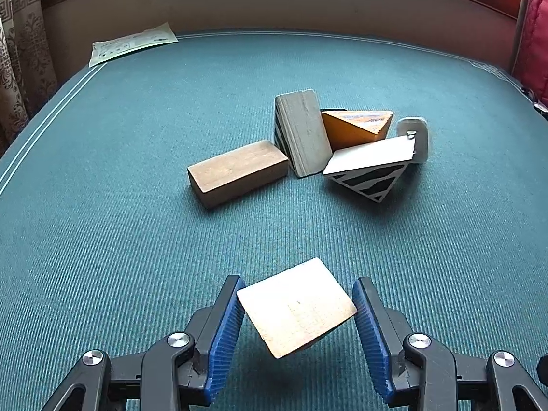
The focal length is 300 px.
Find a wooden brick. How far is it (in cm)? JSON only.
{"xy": [239, 173], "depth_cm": 17.6}
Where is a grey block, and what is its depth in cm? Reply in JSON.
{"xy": [302, 134], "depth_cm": 19.6}
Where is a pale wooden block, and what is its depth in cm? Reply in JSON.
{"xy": [297, 316], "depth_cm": 10.2}
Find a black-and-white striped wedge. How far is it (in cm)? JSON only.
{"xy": [369, 171], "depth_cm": 17.3}
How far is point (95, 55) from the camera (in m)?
0.351
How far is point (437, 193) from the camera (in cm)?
19.8
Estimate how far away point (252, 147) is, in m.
0.195
